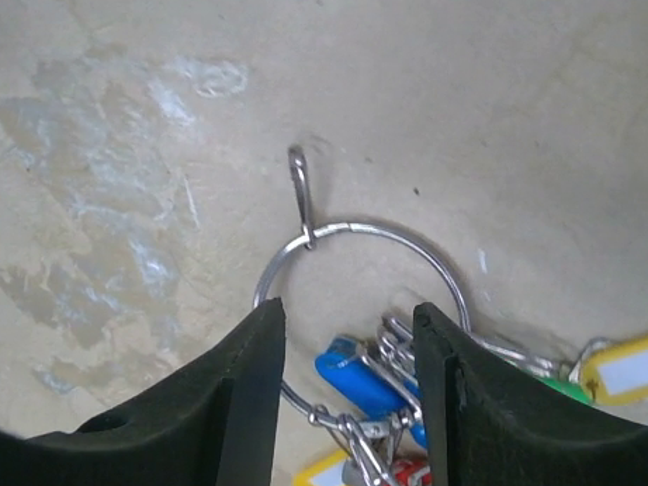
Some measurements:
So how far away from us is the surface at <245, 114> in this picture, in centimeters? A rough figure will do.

about 20 centimeters

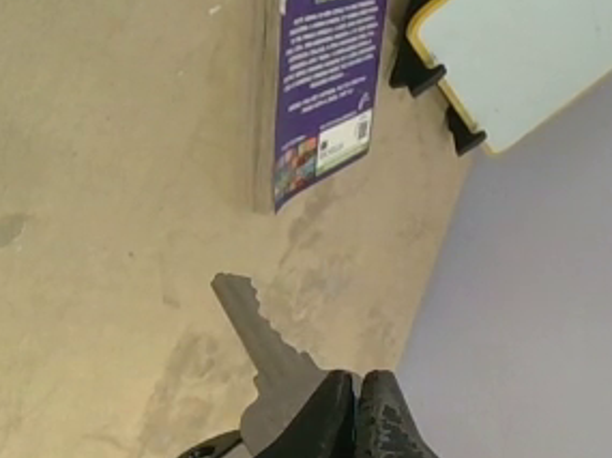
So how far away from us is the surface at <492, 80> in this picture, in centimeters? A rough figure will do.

about 66 centimeters

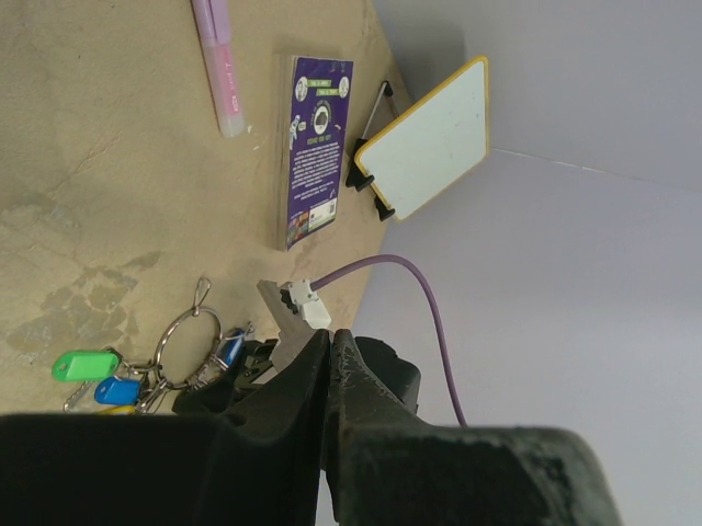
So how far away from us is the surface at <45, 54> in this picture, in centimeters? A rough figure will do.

about 23 centimeters

